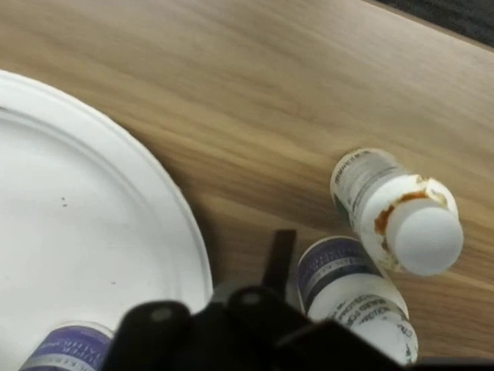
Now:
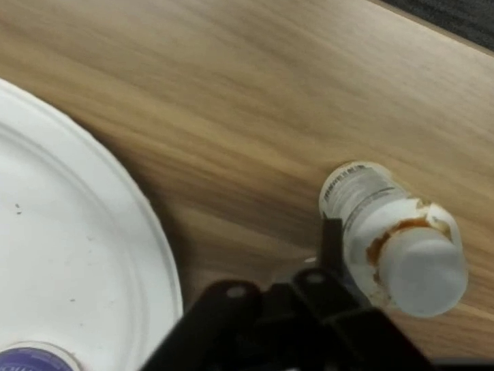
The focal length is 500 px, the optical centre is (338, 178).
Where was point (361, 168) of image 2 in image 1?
[367, 153]
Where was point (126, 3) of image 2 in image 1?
[152, 15]
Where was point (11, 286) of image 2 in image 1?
[59, 271]
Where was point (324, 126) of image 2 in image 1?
[332, 117]
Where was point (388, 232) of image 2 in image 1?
[393, 204]
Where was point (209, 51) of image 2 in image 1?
[227, 54]
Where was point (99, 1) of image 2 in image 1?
[128, 13]
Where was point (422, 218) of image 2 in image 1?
[422, 191]
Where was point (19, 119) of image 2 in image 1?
[65, 120]
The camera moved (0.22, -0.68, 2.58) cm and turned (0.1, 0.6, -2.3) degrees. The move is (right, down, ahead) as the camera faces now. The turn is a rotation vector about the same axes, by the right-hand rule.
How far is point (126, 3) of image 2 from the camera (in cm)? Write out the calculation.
Match in image 1: (152, 15)
Lens distortion: small
Without the rotation = (152, 15) rotated by (-0.1, -0.6, 2.3) degrees = (153, 8)
Parallax in x = 153 - 126 = 27 px
Pixels from centre = 153 - 338 = -185 px
Depth = (focal length * move right - pixels from centre * move ahead) / parallax = (500 * 0.22 - (-185) * 2.58) / 27 = (110 - (-477.3)) / 27 = 587.3 / 27 = 21.8 cm
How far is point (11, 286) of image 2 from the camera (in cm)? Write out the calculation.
Match in image 1: (59, 271)
Lens distortion: small
Without the rotation = (59, 271) rotated by (-0.1, -0.6, 2.3) degrees = (48, 261)
Parallax in x = 48 - 11 = 37 px
Pixels from centre = 48 - 338 = -290 px
Depth = (focal length * move right - pixels from centre * move ahead) / parallax = (500 * 0.22 - (-290) * 2.58) / 37 = (110 - (-748.2)) / 37 = 858.2 / 37 = 23.2 cm
